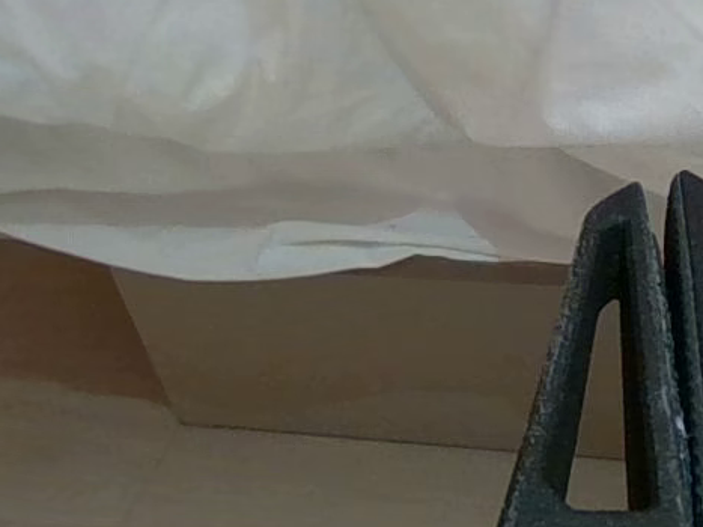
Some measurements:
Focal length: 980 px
Who's closer to the camera, the spot at (x=211, y=452) or the spot at (x=185, y=71)?
=> The spot at (x=185, y=71).
The spot at (x=342, y=411) vs the spot at (x=9, y=51): how much deeper into the scene is the first? Give it in mm.
=> Approx. 339 mm.
How far is the spot at (x=473, y=521) from where the picture was taken? Give it in mm.
=> Approx. 876 mm.
Determine the distance from the spot at (x=342, y=411) to the spot at (x=9, y=51). Give it in mm.
=> Approx. 468 mm.
Tell me how far into the scene the spot at (x=213, y=467) sits, measured from the camera. Give it in mm.
=> Approx. 998 mm.
Guess how far the spot at (x=119, y=372) is from the lens. Give it in mm.
=> Approx. 1119 mm.
Estimate how far the spot at (x=119, y=372) lies from the spot at (x=473, y=521) in the physical scene. Give it in mm.
=> Approx. 439 mm.
